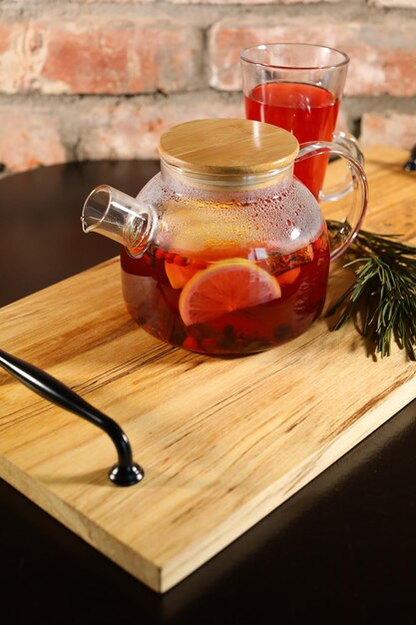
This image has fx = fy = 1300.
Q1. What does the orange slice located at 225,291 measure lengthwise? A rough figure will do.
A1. around 7 cm

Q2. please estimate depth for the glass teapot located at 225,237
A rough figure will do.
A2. around 88 cm

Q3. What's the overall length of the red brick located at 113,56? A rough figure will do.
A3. around 18 cm

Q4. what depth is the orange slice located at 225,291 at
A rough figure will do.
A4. around 88 cm

